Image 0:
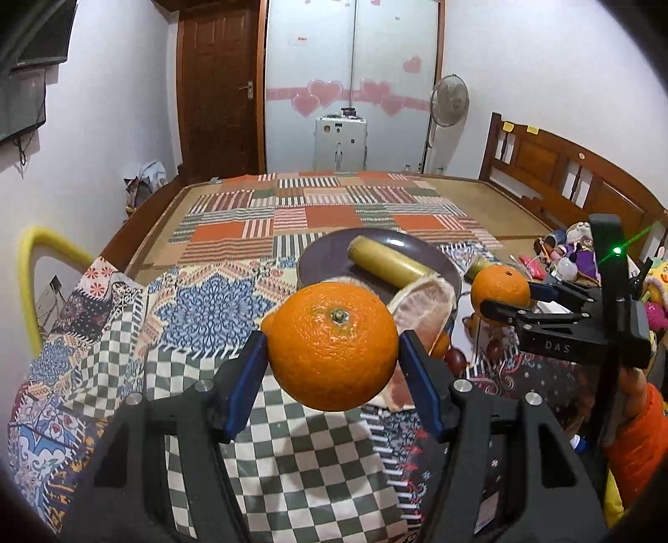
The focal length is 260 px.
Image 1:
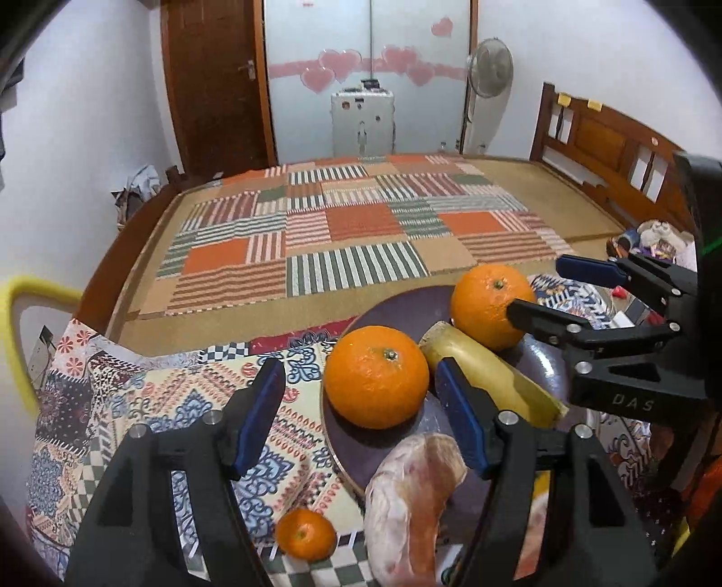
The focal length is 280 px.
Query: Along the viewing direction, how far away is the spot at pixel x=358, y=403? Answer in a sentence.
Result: As far as I can tell, the spot at pixel x=358, y=403 is 0.140 metres from the camera.
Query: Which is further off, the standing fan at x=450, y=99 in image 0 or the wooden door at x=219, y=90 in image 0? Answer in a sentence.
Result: Between the standing fan at x=450, y=99 in image 0 and the wooden door at x=219, y=90 in image 0, the object deeper in the scene is the wooden door.
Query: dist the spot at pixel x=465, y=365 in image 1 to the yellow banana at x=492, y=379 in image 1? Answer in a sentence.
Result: The distance from the spot at pixel x=465, y=365 in image 1 to the yellow banana at x=492, y=379 in image 1 is 0.020 metres.
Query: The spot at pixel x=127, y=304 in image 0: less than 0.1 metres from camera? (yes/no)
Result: no
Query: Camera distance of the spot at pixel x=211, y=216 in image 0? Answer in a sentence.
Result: Seen from the camera, the spot at pixel x=211, y=216 in image 0 lies at a depth of 0.855 metres.
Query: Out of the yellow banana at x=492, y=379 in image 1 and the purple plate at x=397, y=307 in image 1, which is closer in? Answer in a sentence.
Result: Comparing the yellow banana at x=492, y=379 in image 1 and the purple plate at x=397, y=307 in image 1, the smaller distance from the camera belongs to the yellow banana.
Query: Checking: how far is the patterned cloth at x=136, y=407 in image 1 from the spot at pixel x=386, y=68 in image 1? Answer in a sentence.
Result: The estimated distance from the spot at pixel x=386, y=68 in image 1 to the patterned cloth at x=136, y=407 in image 1 is 2.076 metres.
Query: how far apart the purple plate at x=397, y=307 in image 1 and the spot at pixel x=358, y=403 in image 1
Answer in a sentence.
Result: The purple plate at x=397, y=307 in image 1 and the spot at pixel x=358, y=403 in image 1 are 0.099 metres apart.
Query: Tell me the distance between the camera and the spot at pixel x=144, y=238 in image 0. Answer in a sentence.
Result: The camera is separated from the spot at pixel x=144, y=238 in image 0 by 0.707 metres.
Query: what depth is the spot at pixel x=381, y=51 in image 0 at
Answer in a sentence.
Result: The camera sees the spot at pixel x=381, y=51 in image 0 at a depth of 1.504 metres.
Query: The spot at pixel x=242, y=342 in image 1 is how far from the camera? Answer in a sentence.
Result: The spot at pixel x=242, y=342 in image 1 appears at a camera distance of 0.444 metres.
